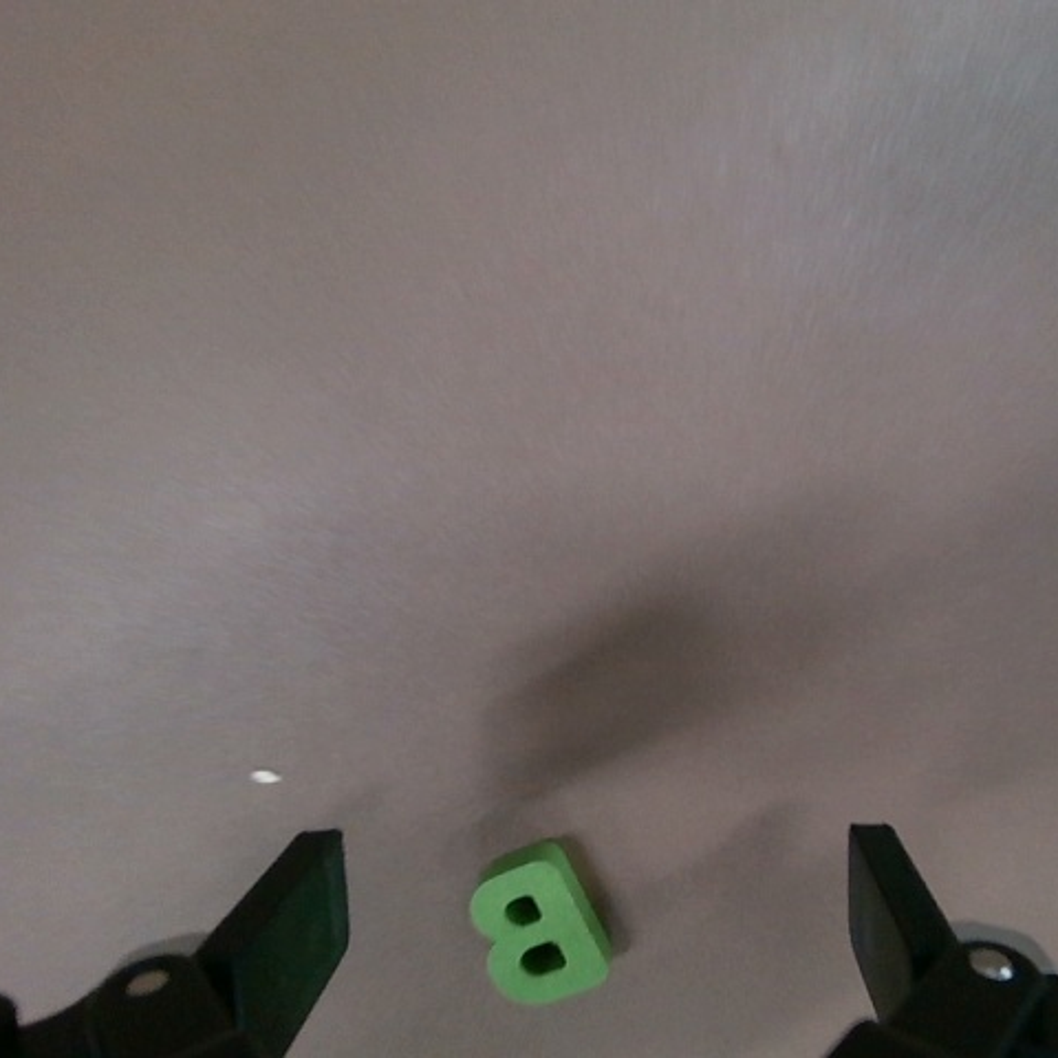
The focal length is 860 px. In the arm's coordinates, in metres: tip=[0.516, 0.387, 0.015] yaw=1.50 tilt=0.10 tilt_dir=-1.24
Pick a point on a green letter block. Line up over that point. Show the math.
Green letter block: at (532, 909)
Going straight down, the gripper lands at: (609, 798)
Gap right in the image ≈ -0.016 m
Gap up in the image ≈ -0.024 m
Image right, in the arm's axes = (cos(yaw), sin(yaw)) = (cos(1.50), sin(1.50)) = (0.071, 0.997)
Image up, in the arm's axes = (-sin(yaw), cos(yaw)) = (-0.997, 0.071)
Move = gap right × image right + gap up × image up = -0.016 × (0.071, 0.997) + (-0.024) × (-0.997, 0.071) = (0.023, -0.018) m
New position = tip + move = (0.516, 0.387) + (0.023, -0.018) = (0.539, 0.369) m
Length of the move = √(0.023² + (-0.018)²) = 0.029 m
Lined up before moving (within 0.02 m)? 0.029 ≥ 0.02, so no
